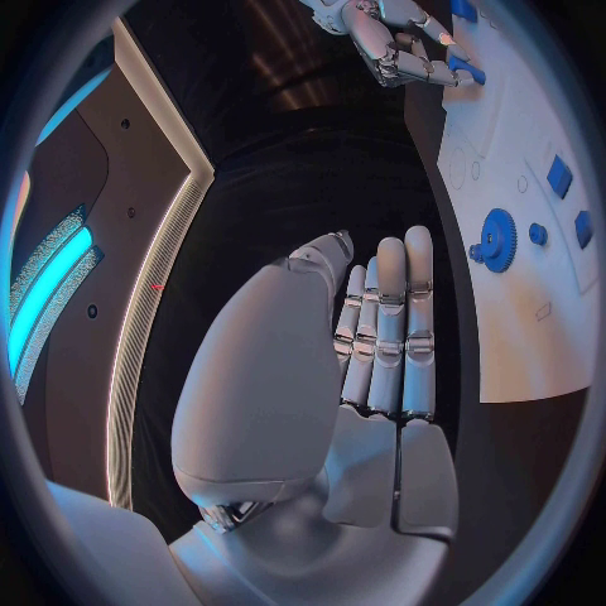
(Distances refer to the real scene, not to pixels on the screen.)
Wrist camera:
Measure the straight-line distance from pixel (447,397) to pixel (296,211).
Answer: approx. 0.893 meters
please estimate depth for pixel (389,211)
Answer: approx. 0.677 meters
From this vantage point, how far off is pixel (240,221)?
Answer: approx. 0.932 meters
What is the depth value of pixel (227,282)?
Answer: approx. 0.843 meters
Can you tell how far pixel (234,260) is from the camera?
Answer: approx. 0.866 meters
